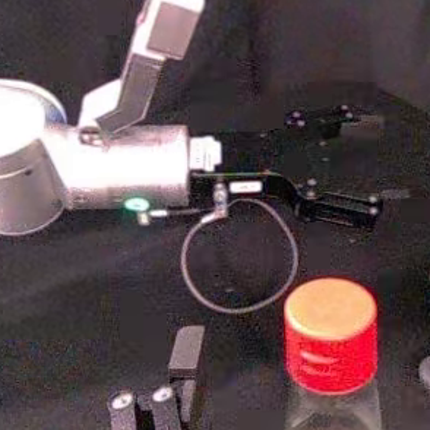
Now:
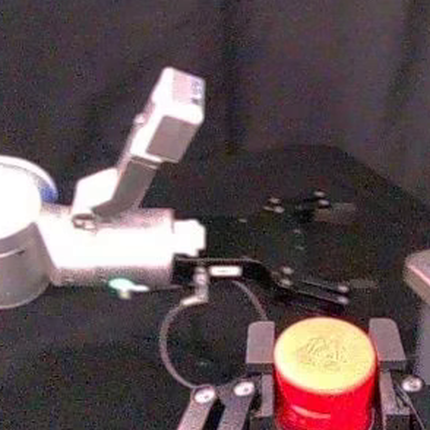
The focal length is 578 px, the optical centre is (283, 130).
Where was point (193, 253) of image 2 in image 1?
[210, 169]
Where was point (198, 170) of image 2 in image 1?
[220, 109]
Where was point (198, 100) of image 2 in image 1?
out of view
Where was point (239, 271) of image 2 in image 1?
[260, 186]
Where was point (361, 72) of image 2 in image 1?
out of view
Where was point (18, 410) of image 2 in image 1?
[45, 339]
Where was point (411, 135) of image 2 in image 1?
out of view
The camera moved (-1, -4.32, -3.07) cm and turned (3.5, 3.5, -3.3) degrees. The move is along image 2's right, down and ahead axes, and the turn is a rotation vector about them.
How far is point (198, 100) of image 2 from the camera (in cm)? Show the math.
Same point in image 1: out of view, so can't triangulate
Depth by eye: about 33.8 cm
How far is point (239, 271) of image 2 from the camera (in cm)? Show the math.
Same point in image 1: (260, 186)
Lens distortion: small
Without the rotation = (260, 186) rotated by (-3.5, -3.5, 3.3) degrees = (220, 220)
Parallax in y = 220 - 271 = -51 px
Pixels from centre = 220 - 130 = 90 px
Depth = (focal length * move down - pixels from centre * move ahead) / parallax = (578 * (-4.32) - 90 * (-3.07)) / (-51) = (-2496.96 - (-276.3)) / (-51) = -2220.66 / (-51) = 43.5 cm
